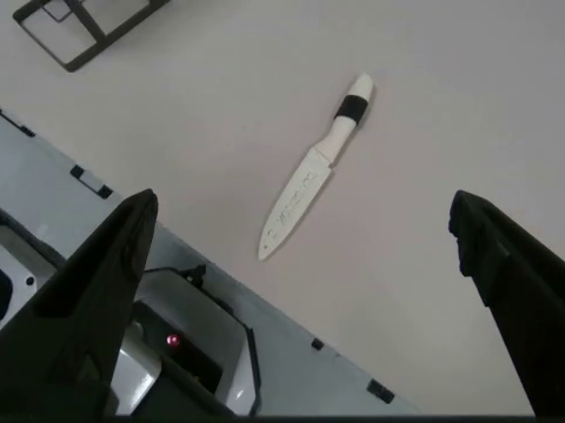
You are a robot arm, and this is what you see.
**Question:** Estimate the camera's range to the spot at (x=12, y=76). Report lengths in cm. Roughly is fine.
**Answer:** About 39 centimetres from the camera.

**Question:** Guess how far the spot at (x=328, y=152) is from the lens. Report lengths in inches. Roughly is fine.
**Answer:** The spot at (x=328, y=152) sits about 12 inches away.

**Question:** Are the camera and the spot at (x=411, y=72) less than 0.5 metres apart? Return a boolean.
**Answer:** True

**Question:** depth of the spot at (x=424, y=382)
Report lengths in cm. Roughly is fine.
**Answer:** The camera is 27 centimetres from the spot at (x=424, y=382).

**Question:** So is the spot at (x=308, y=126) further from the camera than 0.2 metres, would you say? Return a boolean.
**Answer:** True

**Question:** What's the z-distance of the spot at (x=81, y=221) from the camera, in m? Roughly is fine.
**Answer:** Approximately 0.37 metres.

